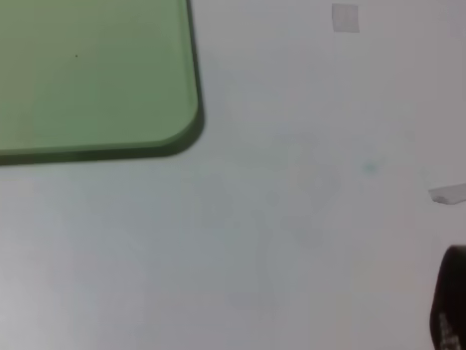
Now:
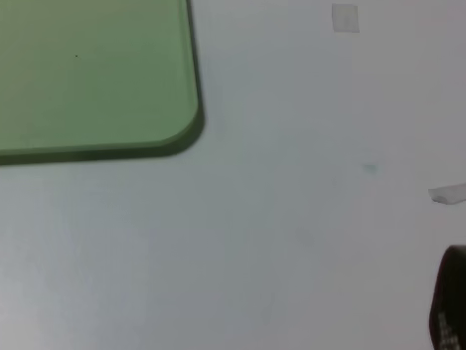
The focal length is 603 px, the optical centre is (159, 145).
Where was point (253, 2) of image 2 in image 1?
[253, 2]
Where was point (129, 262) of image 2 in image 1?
[129, 261]
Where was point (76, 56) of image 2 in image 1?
[75, 56]
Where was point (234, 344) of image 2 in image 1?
[234, 344]
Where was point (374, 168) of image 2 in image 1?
[374, 168]
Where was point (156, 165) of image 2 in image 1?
[156, 165]
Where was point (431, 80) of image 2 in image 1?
[431, 79]
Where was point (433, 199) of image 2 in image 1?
[433, 199]
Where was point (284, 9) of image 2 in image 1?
[284, 9]
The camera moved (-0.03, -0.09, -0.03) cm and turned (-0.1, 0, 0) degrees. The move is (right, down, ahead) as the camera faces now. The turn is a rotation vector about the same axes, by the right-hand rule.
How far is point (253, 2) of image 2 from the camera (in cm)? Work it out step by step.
Match in image 1: (253, 2)
Lens distortion: small
With the camera's turn undone = (253, 2) rotated by (0.1, 0, 0) degrees = (253, 1)
Shift in y = 1 - 2 = -1 px, too small to triangulate
Estimated depth ≈ 49.0 cm
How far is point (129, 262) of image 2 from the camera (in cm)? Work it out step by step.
Match in image 1: (129, 261)
Lens distortion: small
With the camera's turn undone = (129, 261) rotated by (0.1, 0, 0) degrees = (129, 260)
Shift in y = 260 - 262 = -2 px, too small to triangulate
Estimated depth ≈ 37.6 cm
